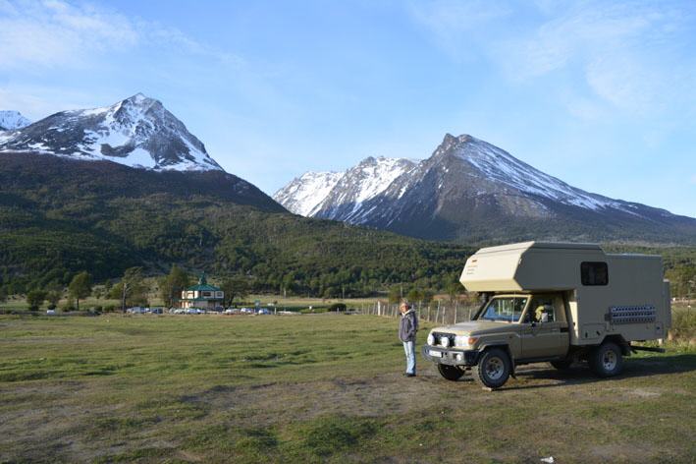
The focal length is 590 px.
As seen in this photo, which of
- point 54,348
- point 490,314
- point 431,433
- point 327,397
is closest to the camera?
point 431,433

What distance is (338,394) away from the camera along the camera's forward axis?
11961 mm

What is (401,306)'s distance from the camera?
48.6ft

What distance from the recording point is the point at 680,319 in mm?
20688

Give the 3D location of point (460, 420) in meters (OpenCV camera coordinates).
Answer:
(1.83, 3.05, 9.62)

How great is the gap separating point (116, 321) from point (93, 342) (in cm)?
2738

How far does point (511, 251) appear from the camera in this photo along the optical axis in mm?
13172

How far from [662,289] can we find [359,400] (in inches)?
342

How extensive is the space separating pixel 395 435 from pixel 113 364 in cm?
1298

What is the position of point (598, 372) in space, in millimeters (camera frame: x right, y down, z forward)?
(5753, 3215, 13617)

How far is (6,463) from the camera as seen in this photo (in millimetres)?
7426

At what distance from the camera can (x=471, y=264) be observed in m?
14.5

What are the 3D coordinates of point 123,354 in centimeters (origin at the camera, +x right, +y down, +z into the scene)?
(-845, 459, 2227)

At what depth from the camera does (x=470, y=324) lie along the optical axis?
13.2 meters

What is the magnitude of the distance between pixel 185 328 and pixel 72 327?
27.3 feet

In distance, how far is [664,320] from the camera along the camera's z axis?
49.0ft

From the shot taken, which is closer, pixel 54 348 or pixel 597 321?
pixel 597 321

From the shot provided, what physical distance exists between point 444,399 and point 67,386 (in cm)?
850

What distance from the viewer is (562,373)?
14.6 m

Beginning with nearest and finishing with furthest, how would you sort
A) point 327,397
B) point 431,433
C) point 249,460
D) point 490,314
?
point 249,460 < point 431,433 < point 327,397 < point 490,314

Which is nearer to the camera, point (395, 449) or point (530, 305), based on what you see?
point (395, 449)

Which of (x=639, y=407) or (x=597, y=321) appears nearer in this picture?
(x=639, y=407)

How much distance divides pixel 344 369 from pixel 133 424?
25.5ft
